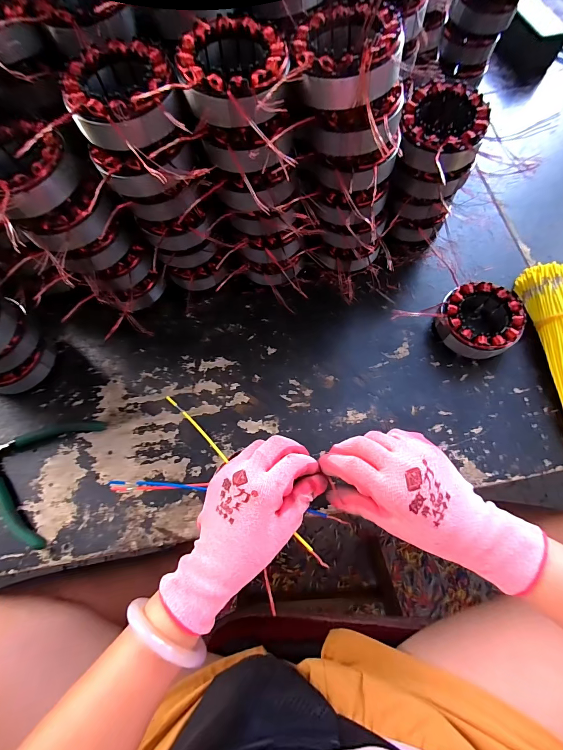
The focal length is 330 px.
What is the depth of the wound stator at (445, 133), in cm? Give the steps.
Opposite edges: (445, 80), (445, 174)
Real span ≈ 9.7 cm
Span in the image = 174 - 80 = 94 px
Depth = focal length * real span / span in the image = 330 * 9.7 / 94 = 34.1 cm
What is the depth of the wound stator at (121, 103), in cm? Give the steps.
Opposite edges: (62, 96), (177, 96)
Real span ≈ 9.4 cm
Span in the image = 177 - 62 = 115 px
Depth = focal length * real span / span in the image = 330 * 9.4 / 115 = 27.0 cm
